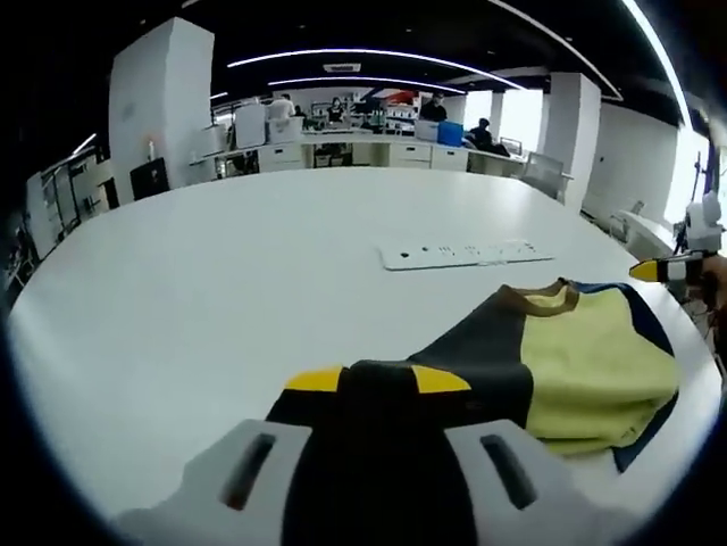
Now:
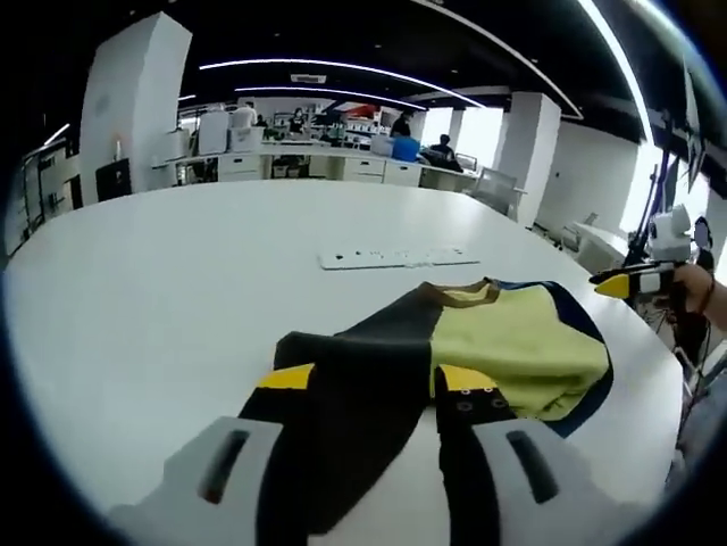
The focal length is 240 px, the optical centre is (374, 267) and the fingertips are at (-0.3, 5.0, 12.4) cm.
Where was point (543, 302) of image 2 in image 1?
[620, 308]
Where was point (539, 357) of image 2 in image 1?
[627, 380]
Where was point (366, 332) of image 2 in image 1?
[448, 353]
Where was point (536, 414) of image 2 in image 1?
[614, 443]
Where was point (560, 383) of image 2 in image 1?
[639, 407]
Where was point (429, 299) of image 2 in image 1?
[510, 306]
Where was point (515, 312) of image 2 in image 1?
[596, 321]
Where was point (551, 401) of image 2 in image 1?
[629, 428]
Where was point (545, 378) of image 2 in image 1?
[630, 403]
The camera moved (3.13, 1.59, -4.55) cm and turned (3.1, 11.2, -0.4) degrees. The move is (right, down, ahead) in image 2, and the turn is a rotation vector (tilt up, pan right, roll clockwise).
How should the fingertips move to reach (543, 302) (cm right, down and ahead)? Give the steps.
In image 1: (620, 308)
Lens distortion: too large to triangulate
Depth: about 25.9 cm
Right of the camera: about 22.5 cm
Down from the camera: about 4.6 cm
From the fingertips = (right, down, depth) - fingertips = (22.5, 4.6, 25.9) - (-0.3, 5.0, 12.4) = (22.8, -0.4, 13.5) cm
Between the fingers? no
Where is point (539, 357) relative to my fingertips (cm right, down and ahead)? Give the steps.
In image 1: (627, 380)
Lens distortion: too large to triangulate
Depth: about 16.0 cm
Right of the camera: about 14.1 cm
Down from the camera: about 7.7 cm
From the fingertips = (right, down, depth) - fingertips = (14.1, 7.7, 16.0) - (-0.3, 5.0, 12.4) = (14.4, 2.7, 3.6) cm
Between the fingers? no
